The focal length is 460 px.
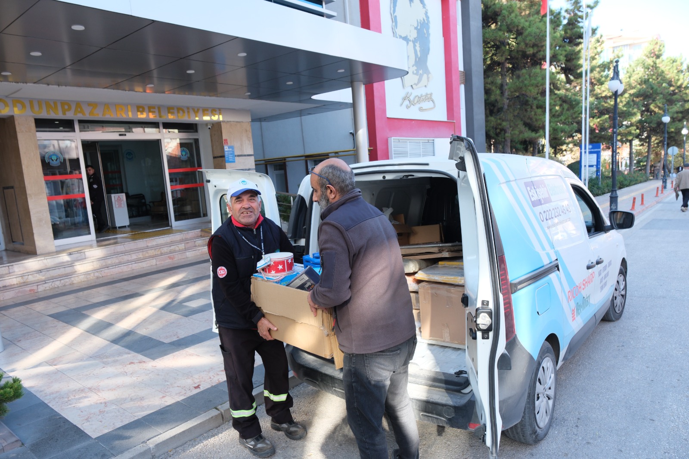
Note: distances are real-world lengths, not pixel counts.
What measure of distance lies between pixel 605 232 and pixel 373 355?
11.2 ft

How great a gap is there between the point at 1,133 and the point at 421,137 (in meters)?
13.5

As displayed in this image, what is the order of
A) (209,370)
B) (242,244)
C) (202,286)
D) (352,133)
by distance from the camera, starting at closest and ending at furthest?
(242,244) < (209,370) < (202,286) < (352,133)

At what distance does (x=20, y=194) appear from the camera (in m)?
10.2

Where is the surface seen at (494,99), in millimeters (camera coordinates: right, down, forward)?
(8023, -6961, 24734)

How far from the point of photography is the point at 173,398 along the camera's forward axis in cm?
405

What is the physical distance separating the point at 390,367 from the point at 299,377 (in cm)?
120

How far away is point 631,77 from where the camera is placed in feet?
141

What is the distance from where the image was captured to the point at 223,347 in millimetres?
3225

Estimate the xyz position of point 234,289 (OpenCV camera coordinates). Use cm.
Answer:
(-71, 39, 298)

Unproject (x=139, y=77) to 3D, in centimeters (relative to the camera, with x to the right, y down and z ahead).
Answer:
(-400, -297, 899)

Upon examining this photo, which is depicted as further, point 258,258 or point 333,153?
point 333,153

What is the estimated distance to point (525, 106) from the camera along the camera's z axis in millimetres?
24594

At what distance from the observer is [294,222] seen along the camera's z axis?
13.8 feet

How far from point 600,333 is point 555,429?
2.19m

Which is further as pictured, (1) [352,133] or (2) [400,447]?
(1) [352,133]

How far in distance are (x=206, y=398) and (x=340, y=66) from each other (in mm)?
7542

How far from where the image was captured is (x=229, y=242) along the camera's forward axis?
3039mm

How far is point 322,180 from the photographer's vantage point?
251 centimetres

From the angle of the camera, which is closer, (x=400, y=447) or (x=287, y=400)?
(x=400, y=447)

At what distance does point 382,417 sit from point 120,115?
38.3 ft

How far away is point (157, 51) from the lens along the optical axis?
7418 millimetres

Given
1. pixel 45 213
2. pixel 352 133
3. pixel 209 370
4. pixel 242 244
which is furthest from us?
pixel 352 133
